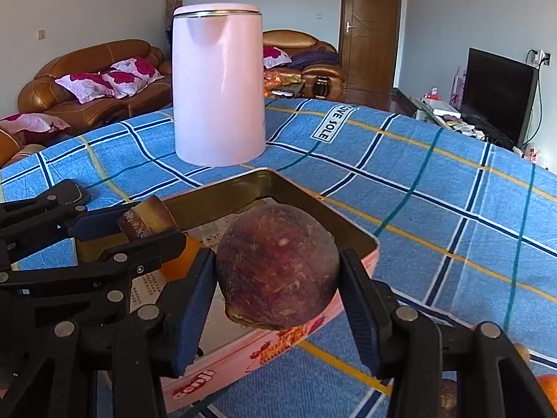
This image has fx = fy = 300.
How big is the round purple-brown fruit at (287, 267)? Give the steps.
Actual span ~ 4.6 cm
Edges: (216, 259), (338, 273)
Apparent span = sqrt((338 - 216)**2 + (273 - 259)**2) = 123 px
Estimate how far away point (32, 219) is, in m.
0.128
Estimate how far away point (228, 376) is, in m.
0.144
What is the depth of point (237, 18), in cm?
31.9
